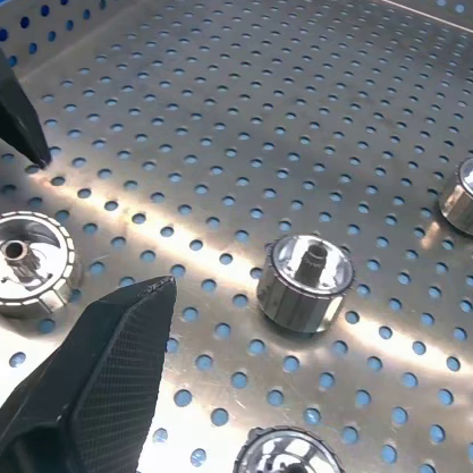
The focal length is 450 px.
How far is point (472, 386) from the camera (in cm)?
19.4
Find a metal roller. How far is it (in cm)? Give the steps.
Position in the image: (306, 280)
Endpoints: (283, 326), (322, 240)
Apparent size = √((322 - 283)² + (326 - 240)²) = 94 px
Actual size ≈ 3.9 cm
Distance = focal length · actual size / apparent size = 450 · 3.9 / 94 = 18.7 cm
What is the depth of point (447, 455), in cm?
17.6
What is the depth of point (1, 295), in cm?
17.1
